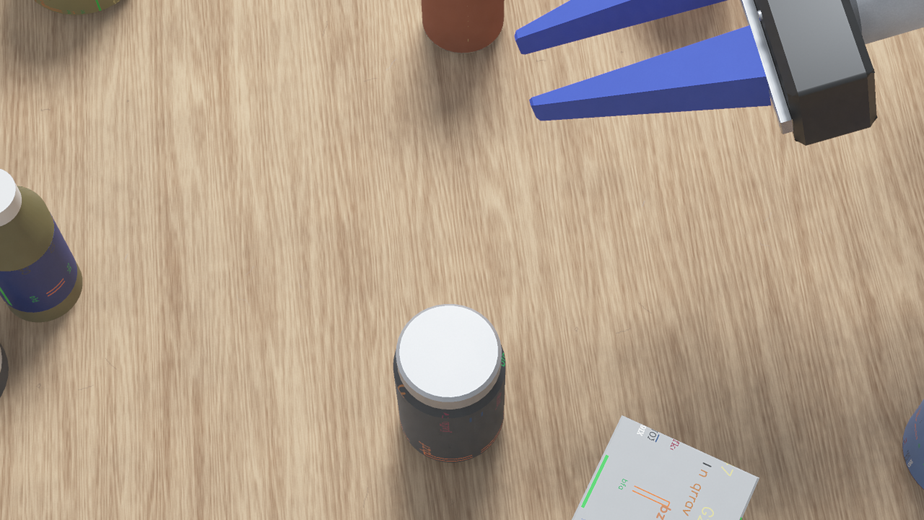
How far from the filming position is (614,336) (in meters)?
0.954

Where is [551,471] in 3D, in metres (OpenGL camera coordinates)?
(0.051, -0.120, -0.919)

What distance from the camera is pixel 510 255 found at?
978 mm

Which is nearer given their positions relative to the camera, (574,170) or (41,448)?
(41,448)

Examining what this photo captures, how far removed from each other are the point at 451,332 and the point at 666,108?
17.0 centimetres

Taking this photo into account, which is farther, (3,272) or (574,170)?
(574,170)

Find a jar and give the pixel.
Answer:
(450, 383)

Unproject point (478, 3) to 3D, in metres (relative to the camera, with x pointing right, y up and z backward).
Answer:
(0.010, 0.157, -0.989)

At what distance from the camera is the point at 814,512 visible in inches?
35.70

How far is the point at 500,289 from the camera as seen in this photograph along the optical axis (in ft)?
3.176

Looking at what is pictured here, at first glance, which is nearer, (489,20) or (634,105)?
(634,105)

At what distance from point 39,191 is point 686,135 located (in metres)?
0.406

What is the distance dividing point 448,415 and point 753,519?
191 mm

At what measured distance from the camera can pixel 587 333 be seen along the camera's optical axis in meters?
0.955

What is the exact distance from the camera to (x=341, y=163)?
3.302ft

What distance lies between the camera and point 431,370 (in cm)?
83.9

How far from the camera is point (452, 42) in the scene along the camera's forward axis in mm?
1026

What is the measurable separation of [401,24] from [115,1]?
0.188 m
